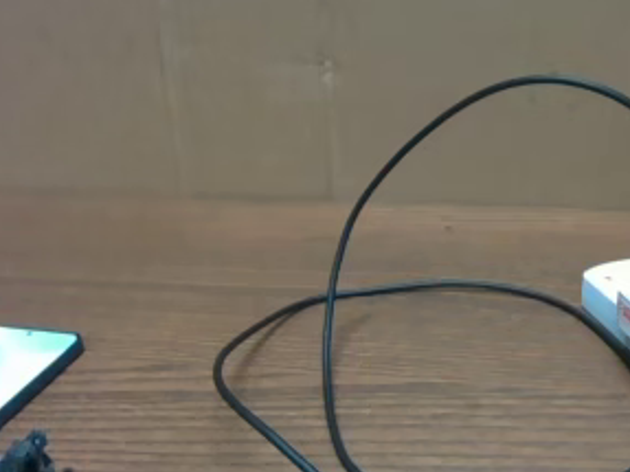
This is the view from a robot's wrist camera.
Question: closest to cam between the spot at (x=222, y=69) and the spot at (x=262, y=297)?
Answer: The spot at (x=262, y=297)

Question: How far does the camera sit from the brown cardboard wall at pixel (x=442, y=16)? Use millimeters.
Answer: About 568 mm

Question: Depth of the spot at (x=242, y=66) from the viewer? Use millimeters.
Answer: About 636 mm

